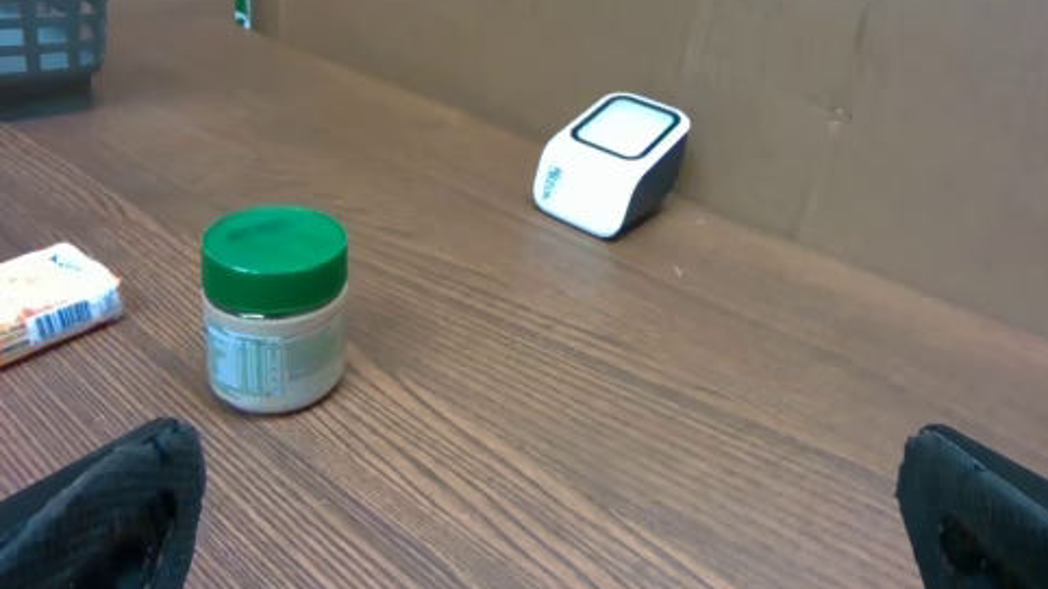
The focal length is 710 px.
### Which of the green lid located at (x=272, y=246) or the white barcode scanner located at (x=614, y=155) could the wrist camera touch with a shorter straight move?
The green lid.

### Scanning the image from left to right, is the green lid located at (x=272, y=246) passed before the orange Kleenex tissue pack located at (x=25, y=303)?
No.

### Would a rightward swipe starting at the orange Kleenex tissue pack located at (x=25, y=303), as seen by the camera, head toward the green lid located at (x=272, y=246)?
Yes.

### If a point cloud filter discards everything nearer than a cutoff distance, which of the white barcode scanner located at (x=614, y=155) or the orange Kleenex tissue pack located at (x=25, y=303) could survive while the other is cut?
The white barcode scanner.

